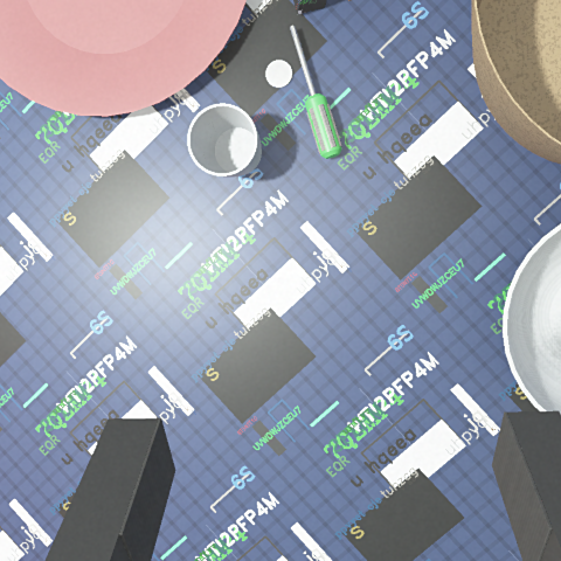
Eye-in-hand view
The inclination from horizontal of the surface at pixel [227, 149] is 0°.
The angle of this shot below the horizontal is 80°.
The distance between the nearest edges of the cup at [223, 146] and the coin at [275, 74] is 41 mm.
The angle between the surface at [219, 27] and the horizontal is 15°.
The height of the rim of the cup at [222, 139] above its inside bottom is 45 mm.
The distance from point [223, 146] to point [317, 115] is 84 mm.
